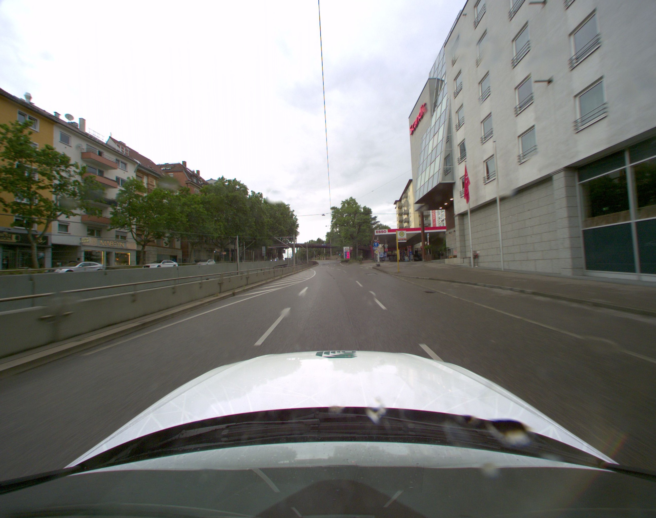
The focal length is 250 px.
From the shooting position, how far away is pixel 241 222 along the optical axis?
56.8m

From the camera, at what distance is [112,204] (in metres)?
31.2

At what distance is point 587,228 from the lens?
431 inches

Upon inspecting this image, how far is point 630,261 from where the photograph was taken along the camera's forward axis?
30.9ft

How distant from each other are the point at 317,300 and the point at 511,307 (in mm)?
6011

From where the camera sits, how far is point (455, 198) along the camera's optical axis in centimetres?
2132

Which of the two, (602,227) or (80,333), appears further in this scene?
(602,227)

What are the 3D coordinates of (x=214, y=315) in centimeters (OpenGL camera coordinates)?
(-332, -160, -692)

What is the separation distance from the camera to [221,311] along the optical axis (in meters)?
7.45

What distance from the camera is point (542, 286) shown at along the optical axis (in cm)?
917

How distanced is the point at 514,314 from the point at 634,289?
441 centimetres

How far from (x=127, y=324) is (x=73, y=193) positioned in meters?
30.7

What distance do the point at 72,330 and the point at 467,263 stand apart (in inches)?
866

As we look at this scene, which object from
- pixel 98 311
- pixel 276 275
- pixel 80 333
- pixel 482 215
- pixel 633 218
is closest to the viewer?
pixel 80 333

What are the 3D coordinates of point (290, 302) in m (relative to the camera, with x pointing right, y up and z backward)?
(-1.48, -1.57, -8.60)

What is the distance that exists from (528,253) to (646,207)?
5.46 m

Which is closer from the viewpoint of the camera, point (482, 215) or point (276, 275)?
point (482, 215)

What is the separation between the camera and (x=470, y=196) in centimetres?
1897

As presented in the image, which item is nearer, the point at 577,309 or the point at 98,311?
the point at 98,311

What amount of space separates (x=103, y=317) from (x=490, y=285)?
43.1 feet

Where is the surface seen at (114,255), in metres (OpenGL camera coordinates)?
(-32.09, 0.34, -36.08)

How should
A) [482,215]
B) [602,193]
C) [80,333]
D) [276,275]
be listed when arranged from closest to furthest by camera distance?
[80,333], [602,193], [482,215], [276,275]

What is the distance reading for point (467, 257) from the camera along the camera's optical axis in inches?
782
